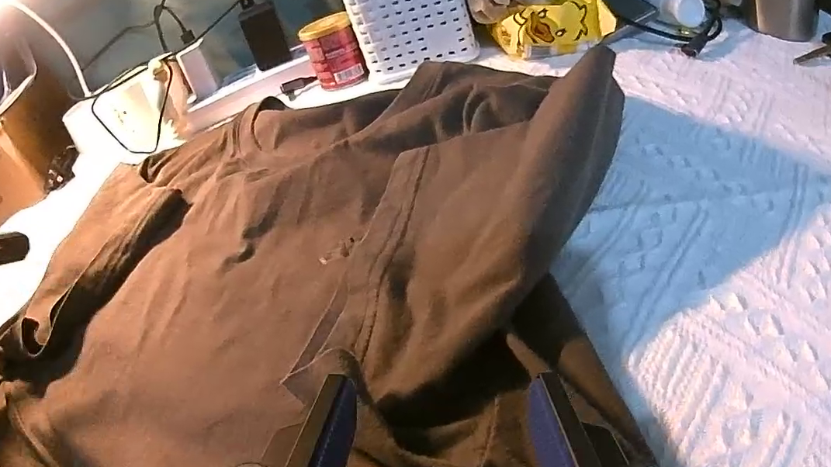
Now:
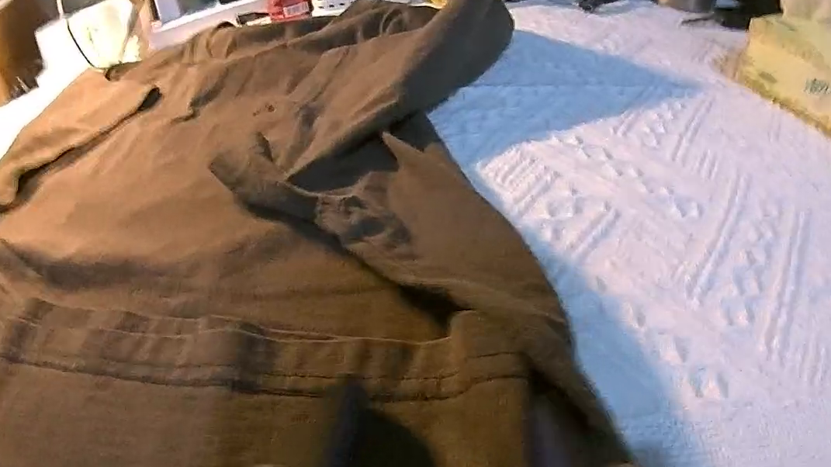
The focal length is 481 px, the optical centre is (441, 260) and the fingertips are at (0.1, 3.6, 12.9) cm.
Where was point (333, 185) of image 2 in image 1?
[450, 416]
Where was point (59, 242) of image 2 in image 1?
[117, 443]
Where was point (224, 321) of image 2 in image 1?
out of view
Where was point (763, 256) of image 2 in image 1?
out of view
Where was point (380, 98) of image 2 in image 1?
[496, 273]
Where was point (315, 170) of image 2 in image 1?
[425, 397]
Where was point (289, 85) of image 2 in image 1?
[361, 214]
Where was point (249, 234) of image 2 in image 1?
out of view
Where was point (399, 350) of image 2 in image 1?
out of view
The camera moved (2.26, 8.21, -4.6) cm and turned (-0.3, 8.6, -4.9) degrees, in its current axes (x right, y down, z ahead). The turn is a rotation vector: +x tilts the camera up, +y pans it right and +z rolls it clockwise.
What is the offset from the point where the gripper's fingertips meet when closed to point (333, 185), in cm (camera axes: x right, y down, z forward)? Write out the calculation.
In image 1: (450, 416)
Lens distortion: small
With the camera's turn undone = (450, 416) rotated by (0.3, -8.6, 4.9) degrees = (364, 412)
Shift in y = 412 - 185 = 227 px
Pixels from centre = 412 - 260 = 152 px
Depth = (focal length * move down - pixels from centre * move ahead) / shift = (481 * 8.21 - 152 * (-4.6)) / 227 = (3949.01 - (-699.2)) / 227 = 4648.21 / 227 = 20.5 cm
Right of the camera ~ -4.8 cm
Down from the camera ~ -3.3 cm
Offset = (right, down, depth) - fingertips = (-4.8, -3.3, 20.5) - (0.1, 3.6, 12.9) = (-4.9, -6.9, 7.6) cm
Between the fingers? no
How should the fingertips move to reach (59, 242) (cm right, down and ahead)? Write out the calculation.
In image 1: (117, 443)
Lens distortion: too large to triangulate
Depth by eye ~ 19.6 cm
Right of the camera ~ -20.4 cm
Down from the camera ~ -1.0 cm
Offset = (right, down, depth) - fingertips = (-20.4, -1.0, 19.6) - (0.1, 3.6, 12.9) = (-20.5, -4.6, 6.7) cm
Between the fingers? no
